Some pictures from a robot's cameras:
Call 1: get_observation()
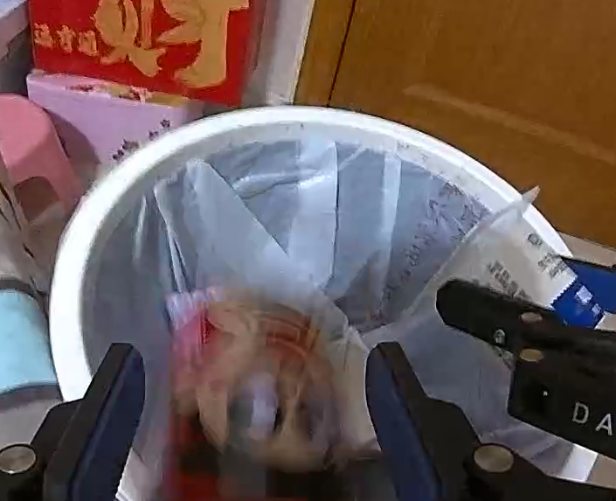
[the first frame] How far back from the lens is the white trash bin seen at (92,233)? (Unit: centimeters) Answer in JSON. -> {"result_cm": 20.3}
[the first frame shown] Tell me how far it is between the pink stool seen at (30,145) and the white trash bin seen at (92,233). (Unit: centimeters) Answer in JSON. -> {"result_cm": 60.6}
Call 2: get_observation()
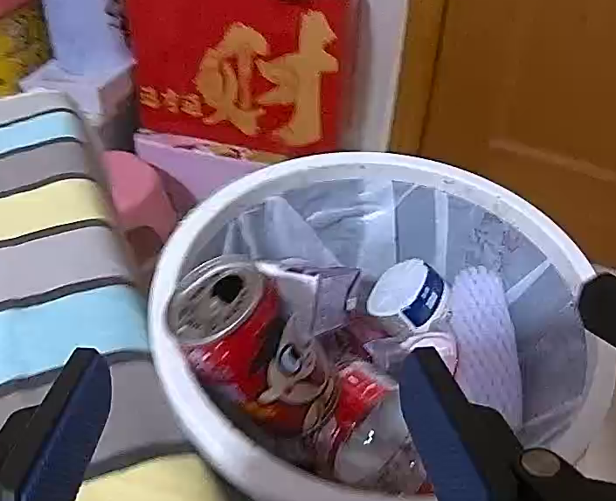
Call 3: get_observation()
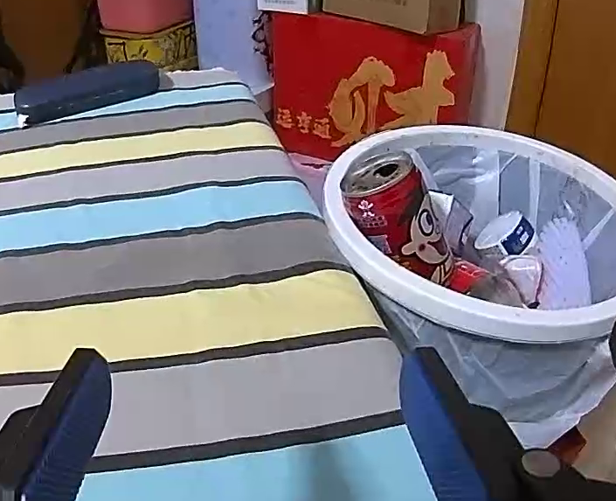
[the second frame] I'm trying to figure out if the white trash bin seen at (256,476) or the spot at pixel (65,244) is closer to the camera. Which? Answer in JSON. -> {"result": "white trash bin seen at (256,476)"}
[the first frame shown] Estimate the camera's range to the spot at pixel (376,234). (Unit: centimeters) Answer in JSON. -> {"result_cm": 32.9}
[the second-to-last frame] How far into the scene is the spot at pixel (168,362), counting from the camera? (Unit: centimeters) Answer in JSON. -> {"result_cm": 22.1}
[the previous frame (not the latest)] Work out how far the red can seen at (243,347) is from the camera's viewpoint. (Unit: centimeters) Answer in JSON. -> {"result_cm": 20.7}
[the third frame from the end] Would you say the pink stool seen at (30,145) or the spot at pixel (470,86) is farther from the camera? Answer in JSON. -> {"result": "spot at pixel (470,86)"}
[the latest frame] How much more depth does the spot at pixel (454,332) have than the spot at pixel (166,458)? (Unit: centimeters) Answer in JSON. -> {"result_cm": 8.1}
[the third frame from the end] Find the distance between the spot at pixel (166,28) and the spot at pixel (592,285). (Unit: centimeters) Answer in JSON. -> {"result_cm": 74.4}
